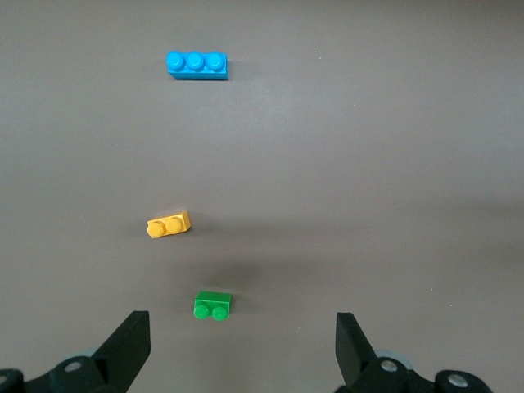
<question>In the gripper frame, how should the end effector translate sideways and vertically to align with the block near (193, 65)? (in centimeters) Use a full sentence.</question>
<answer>It's 10.3 cm to the left and 24.6 cm up in the gripper's frame.</answer>
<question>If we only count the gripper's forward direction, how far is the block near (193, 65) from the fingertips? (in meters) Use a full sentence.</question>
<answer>The approach-axis offset between the TCP and the block near (193, 65) is 0.360 m.</answer>
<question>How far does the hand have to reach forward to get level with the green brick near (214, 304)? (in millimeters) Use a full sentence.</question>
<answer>The green brick near (214, 304) lies ahead of the gripper tips, along the gripper axis, by 387 mm.</answer>
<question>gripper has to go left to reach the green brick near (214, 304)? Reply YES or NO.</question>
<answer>YES</answer>
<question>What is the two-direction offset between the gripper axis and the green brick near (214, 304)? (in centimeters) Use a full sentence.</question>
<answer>Move the gripper 8.0 cm to the left and 15.9 cm down.</answer>
